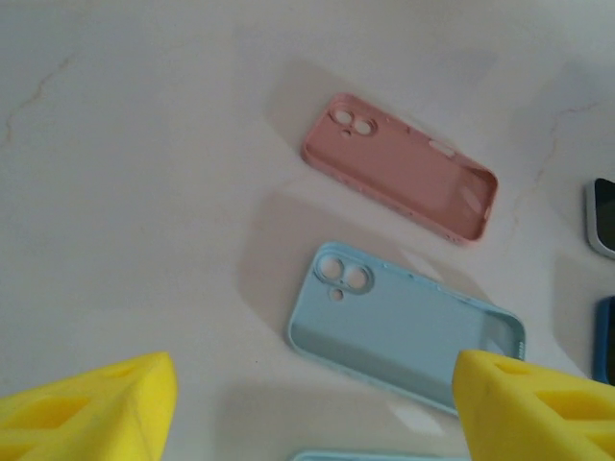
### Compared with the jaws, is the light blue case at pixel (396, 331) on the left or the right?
Right

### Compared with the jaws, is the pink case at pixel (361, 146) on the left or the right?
Right

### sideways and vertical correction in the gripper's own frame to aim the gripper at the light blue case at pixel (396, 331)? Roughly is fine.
Right by 2 inches / down by 4 inches

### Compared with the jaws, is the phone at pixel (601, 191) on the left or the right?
Right

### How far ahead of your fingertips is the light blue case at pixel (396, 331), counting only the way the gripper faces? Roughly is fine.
About 5 inches

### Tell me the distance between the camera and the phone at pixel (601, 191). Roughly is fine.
About 12 inches

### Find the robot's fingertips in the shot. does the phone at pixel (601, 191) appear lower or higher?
Higher

